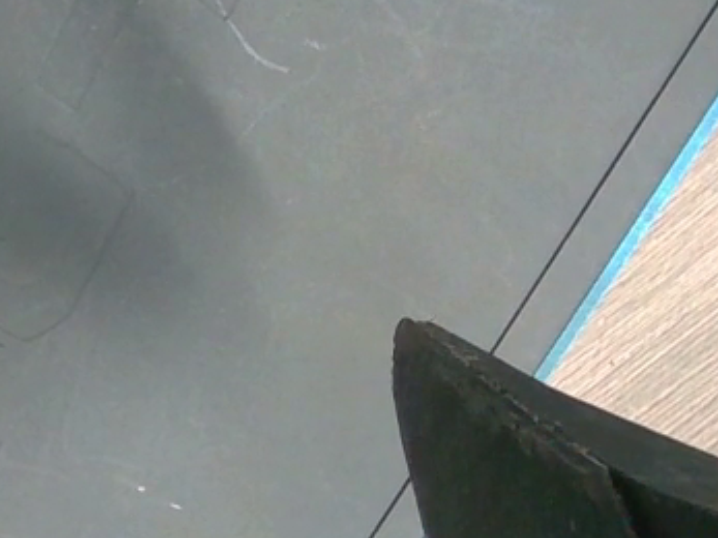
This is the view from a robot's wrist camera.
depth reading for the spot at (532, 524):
10.3 cm
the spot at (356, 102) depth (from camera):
19.7 cm
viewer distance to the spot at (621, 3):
21.5 cm
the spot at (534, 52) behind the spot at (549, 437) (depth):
11.2 cm
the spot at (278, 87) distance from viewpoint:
18.8 cm
